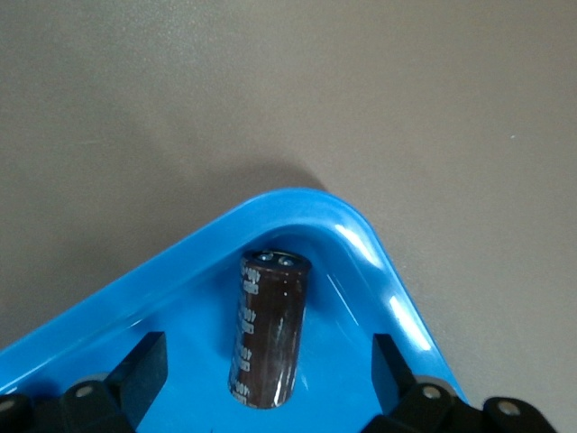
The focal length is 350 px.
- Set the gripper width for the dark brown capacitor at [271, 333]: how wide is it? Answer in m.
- 0.025 metres
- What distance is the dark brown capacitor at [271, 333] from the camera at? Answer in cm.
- 13.4 centimetres
